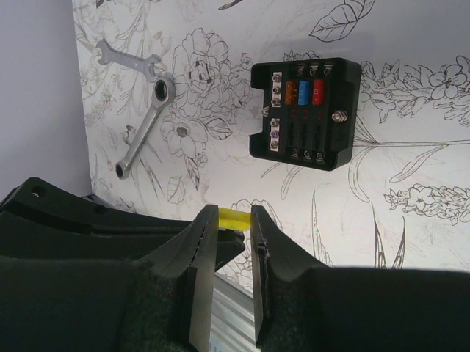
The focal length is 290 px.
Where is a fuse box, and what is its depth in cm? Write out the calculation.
Location: (311, 98)
Opposite edges: (304, 166), (306, 61)
Size in the image = √((306 - 304)² + (166 - 61)²) = 105 px
Real size ≈ 8.5 cm
Distance from the camera = focal length · real size / size in the image = 290 · 8.5 / 105 = 23.5 cm
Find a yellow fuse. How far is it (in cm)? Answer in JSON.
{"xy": [236, 220], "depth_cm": 15.0}
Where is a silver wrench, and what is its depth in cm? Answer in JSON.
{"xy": [164, 91], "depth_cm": 40.4}
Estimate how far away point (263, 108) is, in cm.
27.6
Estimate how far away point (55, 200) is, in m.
0.154
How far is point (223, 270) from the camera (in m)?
0.397
